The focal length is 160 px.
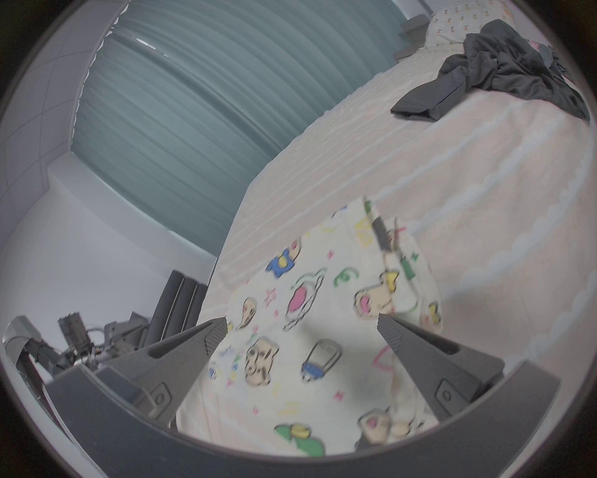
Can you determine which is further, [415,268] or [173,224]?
[173,224]

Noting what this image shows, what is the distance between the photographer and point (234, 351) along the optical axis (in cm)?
16.6

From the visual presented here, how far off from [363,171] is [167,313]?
6.580ft

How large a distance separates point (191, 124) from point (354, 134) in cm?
144.3

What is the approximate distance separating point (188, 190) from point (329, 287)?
6.305ft

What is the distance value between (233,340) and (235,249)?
1.307ft

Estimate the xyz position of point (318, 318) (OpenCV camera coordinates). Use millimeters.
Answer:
(17, 67, 127)

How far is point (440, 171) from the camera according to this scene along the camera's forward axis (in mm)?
150

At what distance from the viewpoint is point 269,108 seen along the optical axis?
102.9 centimetres

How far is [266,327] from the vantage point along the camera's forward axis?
164mm

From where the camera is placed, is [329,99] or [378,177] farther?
[329,99]

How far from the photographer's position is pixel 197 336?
59mm

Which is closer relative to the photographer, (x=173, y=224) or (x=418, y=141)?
(x=418, y=141)

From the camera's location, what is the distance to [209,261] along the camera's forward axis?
2.064m

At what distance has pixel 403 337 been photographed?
6.3cm

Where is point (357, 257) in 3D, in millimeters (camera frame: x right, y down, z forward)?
(49, 15, 128)

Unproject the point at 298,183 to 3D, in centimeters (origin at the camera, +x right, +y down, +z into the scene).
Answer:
(0.0, -16.5, 45.6)

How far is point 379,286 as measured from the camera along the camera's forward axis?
0.358 feet

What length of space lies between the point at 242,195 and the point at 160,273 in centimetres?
135.8

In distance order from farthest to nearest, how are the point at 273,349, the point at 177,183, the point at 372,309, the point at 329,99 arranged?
the point at 177,183 → the point at 329,99 → the point at 273,349 → the point at 372,309

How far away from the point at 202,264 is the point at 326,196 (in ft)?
7.089

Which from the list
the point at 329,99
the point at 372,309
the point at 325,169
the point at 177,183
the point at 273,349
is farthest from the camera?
the point at 177,183

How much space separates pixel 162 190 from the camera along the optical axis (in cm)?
143.2
